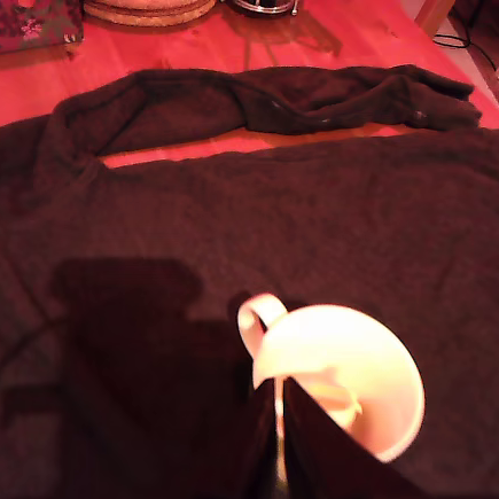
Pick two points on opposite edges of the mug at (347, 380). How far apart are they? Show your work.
Real size ≈ 8.4 cm
Edges: (253, 358), (424, 398)
Size in pixels = √((424 - 253)² + (398 - 358)²) = 176 px
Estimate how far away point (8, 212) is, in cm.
36.3
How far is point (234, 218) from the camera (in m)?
0.397
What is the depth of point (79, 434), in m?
0.289
